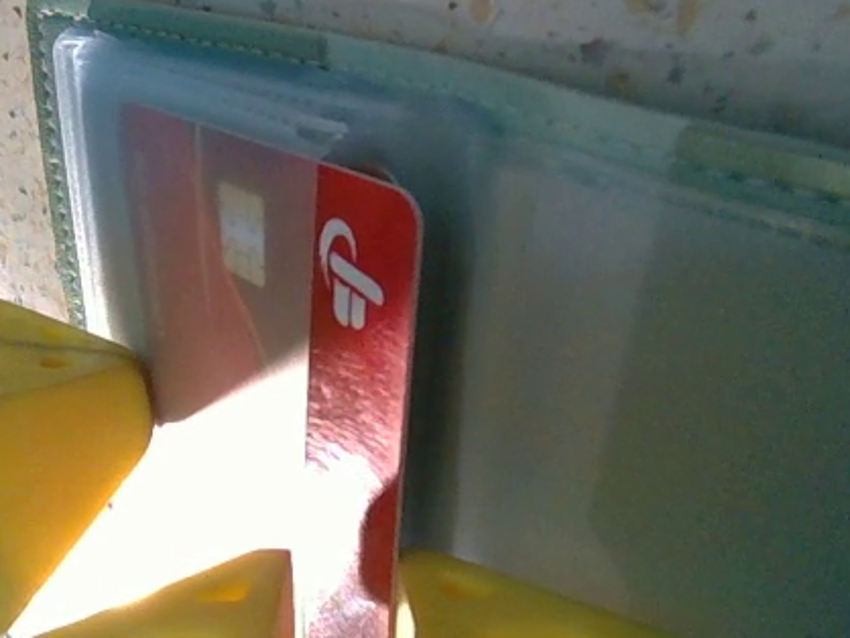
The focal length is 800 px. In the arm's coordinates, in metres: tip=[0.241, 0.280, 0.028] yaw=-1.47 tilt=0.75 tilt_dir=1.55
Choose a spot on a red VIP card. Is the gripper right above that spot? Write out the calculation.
Red VIP card: at (277, 259)
Going straight down, the gripper lands at: (379, 557)
Error right in the image: about -0.020 m
Error up in the image: about 0.033 m
Image right, in the arm's axes = (cos(yaw), sin(yaw)) = (cos(-1.47), sin(-1.47)) = (0.101, -0.995)
Image up, in the arm's axes = (-sin(yaw), cos(yaw)) = (0.995, 0.101)
Move = error right * image right + error up * image up = -0.020 * (0.101, -0.995) + 0.033 * (0.995, 0.101) = (0.031, 0.023) m
New position = tip + move = (0.241, 0.280) + (0.031, 0.023) = (0.272, 0.303) m
Distance to move = sqrt(0.031^2 + 0.023^2) = 0.039 m
Lined up (within 0.02 m)? 0.039 >= 0.02, so no
